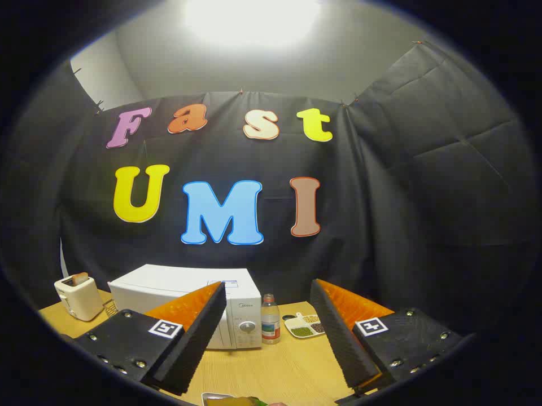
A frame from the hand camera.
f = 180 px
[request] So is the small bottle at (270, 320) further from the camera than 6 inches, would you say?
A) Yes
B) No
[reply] A
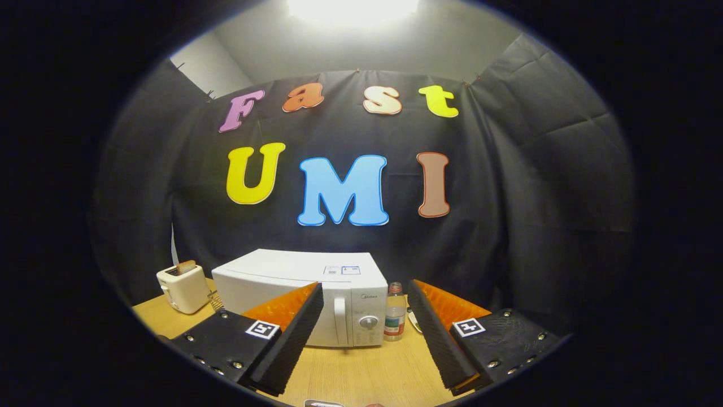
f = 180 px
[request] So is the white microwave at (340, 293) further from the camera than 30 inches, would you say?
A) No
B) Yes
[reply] A
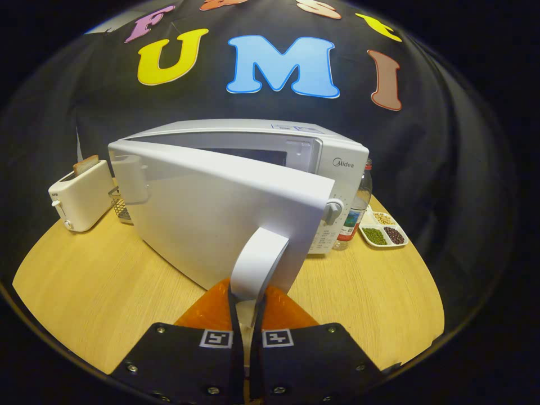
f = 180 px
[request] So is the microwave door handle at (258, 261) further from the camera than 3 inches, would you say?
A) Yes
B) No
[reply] A
